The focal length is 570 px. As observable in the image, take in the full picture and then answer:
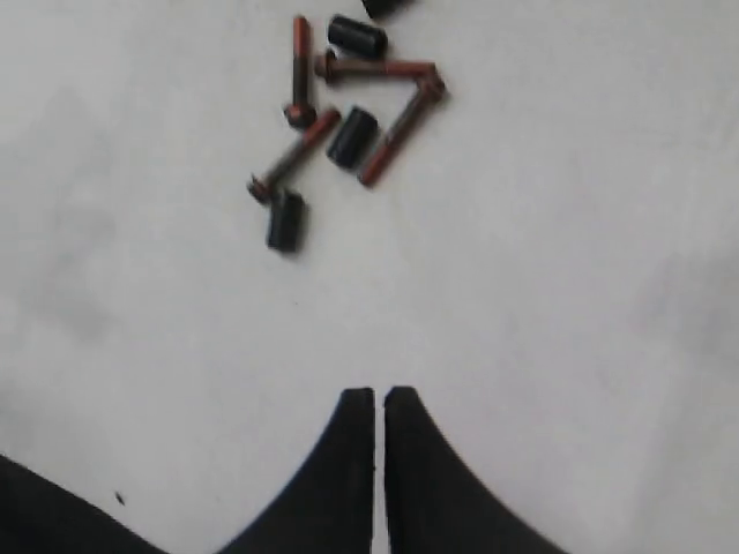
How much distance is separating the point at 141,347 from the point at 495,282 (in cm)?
23.5

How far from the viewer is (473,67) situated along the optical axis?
33.5cm

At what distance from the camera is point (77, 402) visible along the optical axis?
38.8 cm

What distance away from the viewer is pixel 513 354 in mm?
300

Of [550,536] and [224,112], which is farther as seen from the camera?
[224,112]

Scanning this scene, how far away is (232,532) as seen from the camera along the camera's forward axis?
0.333 metres

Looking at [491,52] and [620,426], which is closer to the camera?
[620,426]

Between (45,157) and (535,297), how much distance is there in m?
0.370

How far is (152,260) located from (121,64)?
15.2cm

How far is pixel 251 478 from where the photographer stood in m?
0.336

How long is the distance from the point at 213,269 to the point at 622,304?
0.244 m

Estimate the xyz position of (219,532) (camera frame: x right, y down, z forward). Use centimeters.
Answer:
(-9.0, 16.3, 33.6)

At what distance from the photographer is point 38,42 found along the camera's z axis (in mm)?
452

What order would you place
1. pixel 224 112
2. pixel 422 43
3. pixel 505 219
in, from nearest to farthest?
pixel 505 219 → pixel 422 43 → pixel 224 112

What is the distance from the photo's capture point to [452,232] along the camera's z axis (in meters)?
0.322

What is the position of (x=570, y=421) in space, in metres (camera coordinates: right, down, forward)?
(0.098, 0.084, 0.285)

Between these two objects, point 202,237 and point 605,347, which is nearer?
point 605,347

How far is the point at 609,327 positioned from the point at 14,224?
1.378 feet

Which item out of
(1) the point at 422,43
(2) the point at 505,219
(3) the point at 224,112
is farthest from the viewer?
(3) the point at 224,112

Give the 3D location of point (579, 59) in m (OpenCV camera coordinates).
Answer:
(0.114, -0.108, 0.317)

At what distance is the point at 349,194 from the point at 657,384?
195 mm

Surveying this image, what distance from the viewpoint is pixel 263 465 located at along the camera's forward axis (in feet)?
1.098

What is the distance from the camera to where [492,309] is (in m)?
0.308
